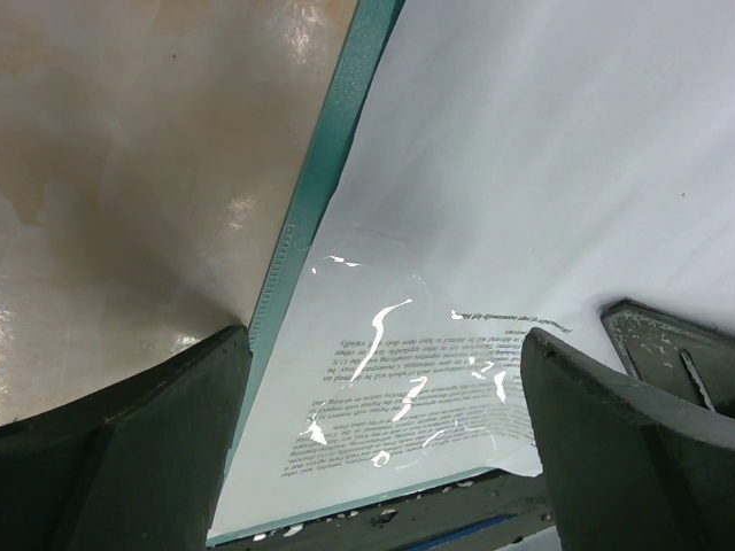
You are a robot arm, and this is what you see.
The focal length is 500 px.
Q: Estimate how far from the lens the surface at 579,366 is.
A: Approximately 11 centimeters.
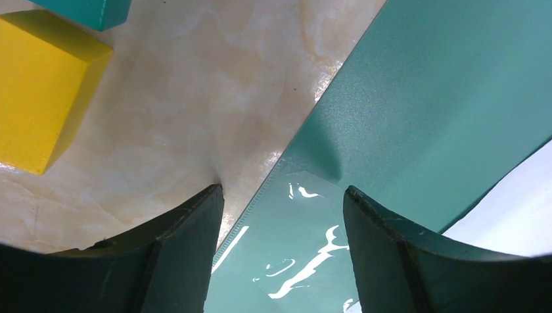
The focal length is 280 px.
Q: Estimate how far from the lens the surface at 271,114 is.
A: Approximately 13 centimeters.
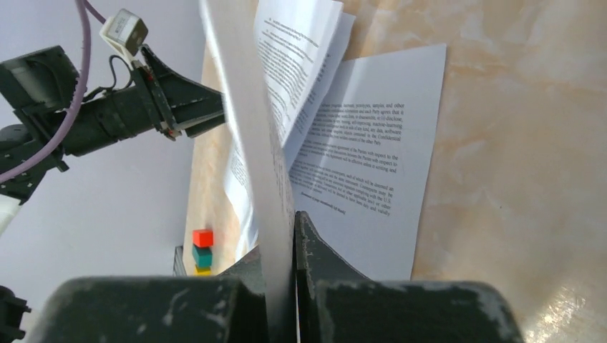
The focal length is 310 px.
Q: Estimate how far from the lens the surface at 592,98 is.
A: Approximately 12 centimeters.
